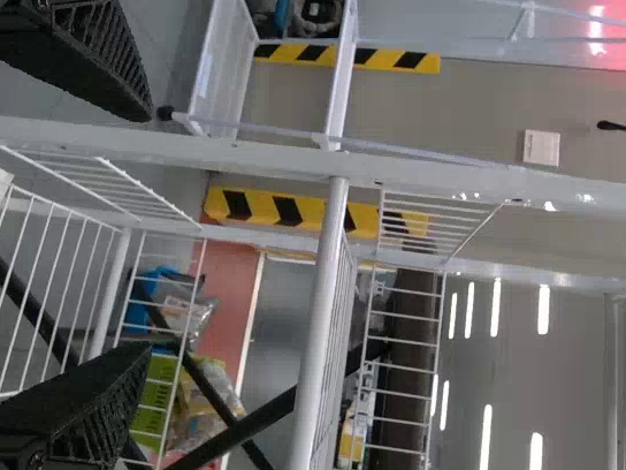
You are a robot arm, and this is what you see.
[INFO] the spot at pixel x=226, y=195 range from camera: 1.67 meters
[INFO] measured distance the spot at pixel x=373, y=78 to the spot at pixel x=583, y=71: 0.76 meters
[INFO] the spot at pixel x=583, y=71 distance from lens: 1.57 meters
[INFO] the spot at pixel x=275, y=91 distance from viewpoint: 1.73 meters
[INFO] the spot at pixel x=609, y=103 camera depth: 1.53 meters
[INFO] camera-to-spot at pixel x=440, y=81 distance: 1.64 meters
